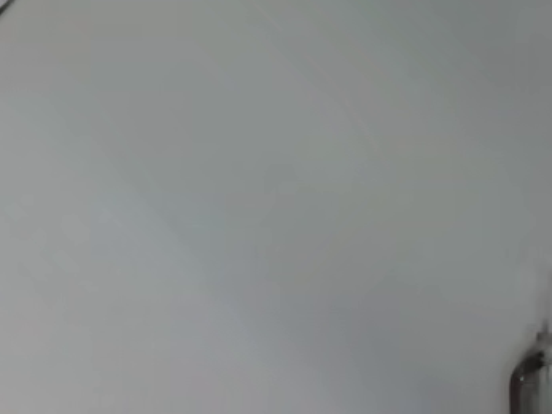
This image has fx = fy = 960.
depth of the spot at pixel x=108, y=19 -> 0.207 meters
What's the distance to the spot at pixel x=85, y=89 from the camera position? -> 0.206 meters
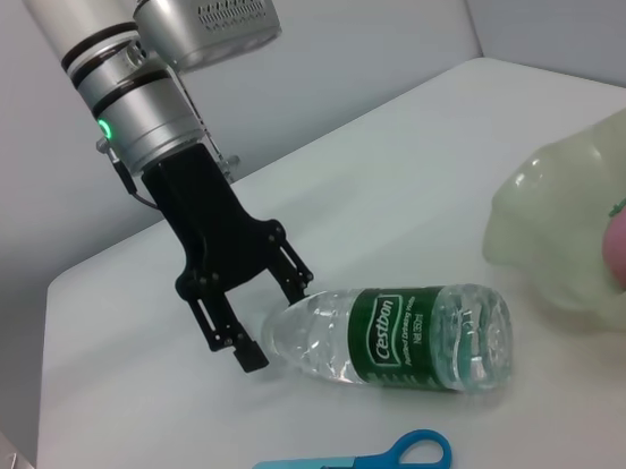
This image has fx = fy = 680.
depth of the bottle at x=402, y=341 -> 0.387 meters
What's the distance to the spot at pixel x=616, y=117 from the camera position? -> 0.488 meters
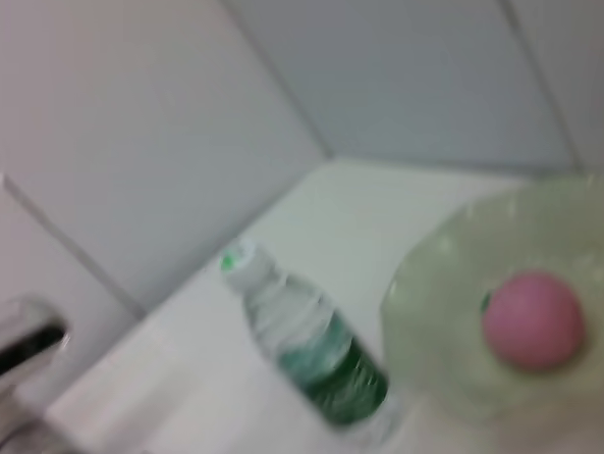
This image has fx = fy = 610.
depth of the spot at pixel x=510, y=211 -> 0.492 meters
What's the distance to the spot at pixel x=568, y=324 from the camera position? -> 0.385 meters
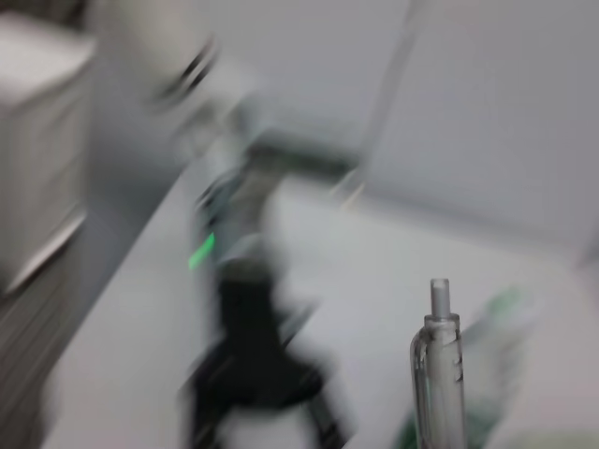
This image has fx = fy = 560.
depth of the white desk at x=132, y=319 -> 0.550 meters
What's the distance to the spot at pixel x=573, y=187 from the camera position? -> 0.787 meters
